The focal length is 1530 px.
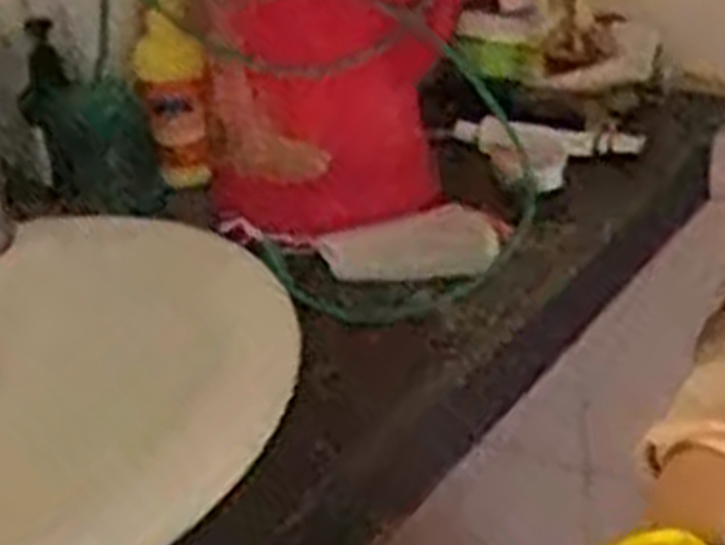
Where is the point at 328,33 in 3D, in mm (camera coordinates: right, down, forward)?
(-23, -158, 1001)

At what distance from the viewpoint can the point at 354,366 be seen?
35.44 inches

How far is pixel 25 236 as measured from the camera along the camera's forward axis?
1.108 metres

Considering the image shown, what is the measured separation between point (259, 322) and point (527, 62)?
0.329m

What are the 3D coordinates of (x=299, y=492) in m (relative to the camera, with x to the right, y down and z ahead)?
(-0.034, 0.120, 0.846)

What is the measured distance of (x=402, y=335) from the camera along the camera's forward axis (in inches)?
36.57

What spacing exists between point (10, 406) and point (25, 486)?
0.212ft

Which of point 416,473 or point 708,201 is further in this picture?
point 708,201

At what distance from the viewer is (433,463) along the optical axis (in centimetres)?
94.3

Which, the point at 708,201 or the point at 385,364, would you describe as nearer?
the point at 385,364

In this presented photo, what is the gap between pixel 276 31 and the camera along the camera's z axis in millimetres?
990

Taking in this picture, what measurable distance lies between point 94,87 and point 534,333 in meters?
0.386

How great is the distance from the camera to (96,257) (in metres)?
1.188

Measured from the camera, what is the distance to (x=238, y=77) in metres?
0.998

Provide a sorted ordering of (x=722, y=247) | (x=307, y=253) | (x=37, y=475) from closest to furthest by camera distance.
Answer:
(x=307, y=253) → (x=37, y=475) → (x=722, y=247)

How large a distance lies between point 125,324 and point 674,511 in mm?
885

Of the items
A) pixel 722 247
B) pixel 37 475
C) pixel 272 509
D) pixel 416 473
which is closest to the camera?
pixel 272 509

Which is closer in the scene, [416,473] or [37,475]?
[416,473]

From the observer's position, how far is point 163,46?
1133 millimetres

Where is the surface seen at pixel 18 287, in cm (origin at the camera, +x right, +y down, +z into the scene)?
(-24.9, 1.1, 111.5)

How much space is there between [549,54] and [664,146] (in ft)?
0.388

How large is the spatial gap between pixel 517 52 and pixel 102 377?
0.413 m

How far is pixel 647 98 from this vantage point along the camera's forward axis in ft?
3.926
